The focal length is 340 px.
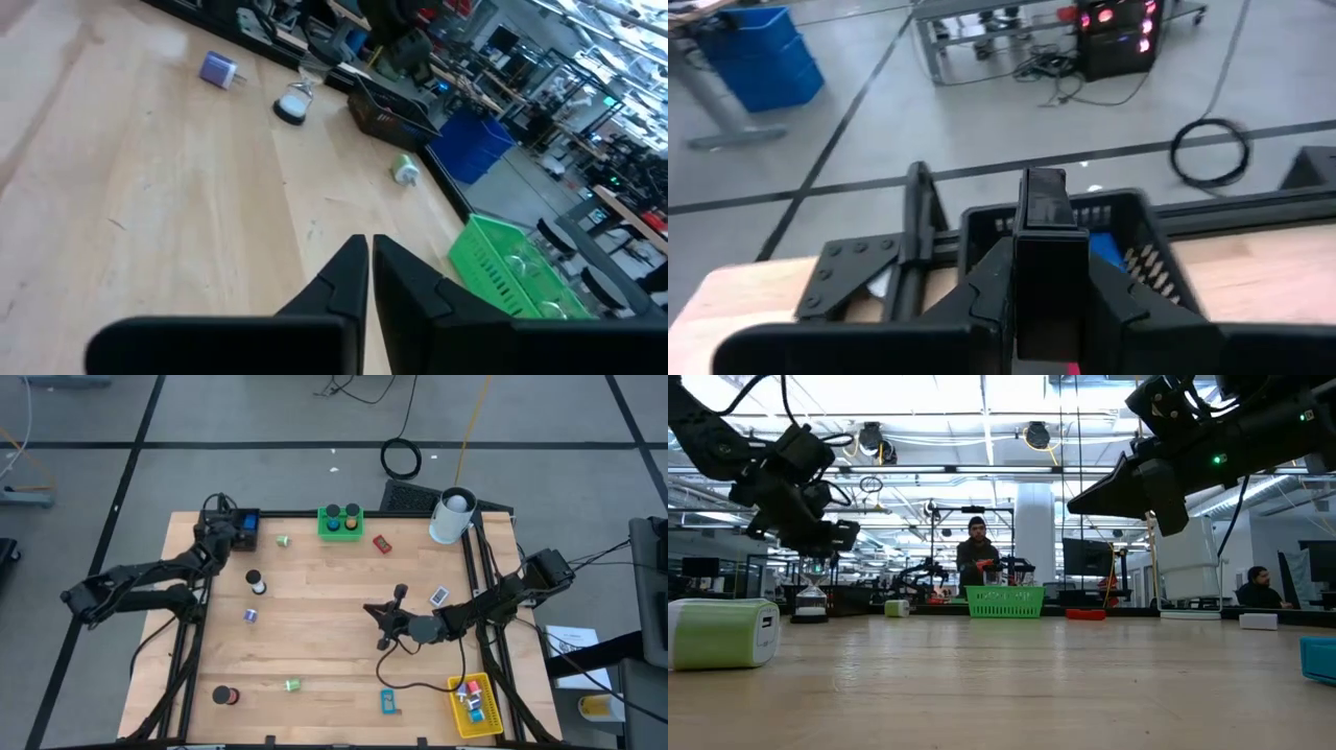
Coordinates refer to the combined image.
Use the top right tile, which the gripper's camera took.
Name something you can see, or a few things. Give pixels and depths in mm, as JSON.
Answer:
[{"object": "black bin", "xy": [1151, 221], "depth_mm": 185}]

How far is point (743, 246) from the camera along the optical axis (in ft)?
4.833

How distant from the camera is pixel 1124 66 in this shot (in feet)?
6.928

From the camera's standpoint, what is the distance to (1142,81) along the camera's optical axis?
6.696 feet

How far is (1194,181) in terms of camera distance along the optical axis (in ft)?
4.441

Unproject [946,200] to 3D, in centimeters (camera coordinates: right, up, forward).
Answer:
(-26.1, -4.2, 151.7)

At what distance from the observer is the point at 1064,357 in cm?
8.3

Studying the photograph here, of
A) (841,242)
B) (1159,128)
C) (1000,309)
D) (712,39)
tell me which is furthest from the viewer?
(712,39)

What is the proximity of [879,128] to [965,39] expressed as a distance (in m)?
0.894

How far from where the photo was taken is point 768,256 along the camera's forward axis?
140.6cm

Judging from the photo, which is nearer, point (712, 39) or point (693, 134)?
point (712, 39)

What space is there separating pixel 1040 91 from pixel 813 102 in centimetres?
168.6

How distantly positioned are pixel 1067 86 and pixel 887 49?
6.294 ft

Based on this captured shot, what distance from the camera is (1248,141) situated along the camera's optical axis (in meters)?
1.302

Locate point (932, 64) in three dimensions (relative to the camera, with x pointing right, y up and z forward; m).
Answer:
(-0.491, 0.870, 2.307)

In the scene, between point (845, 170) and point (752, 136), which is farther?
point (752, 136)

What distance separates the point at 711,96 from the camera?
200.2 centimetres

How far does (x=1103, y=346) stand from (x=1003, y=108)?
204.1cm
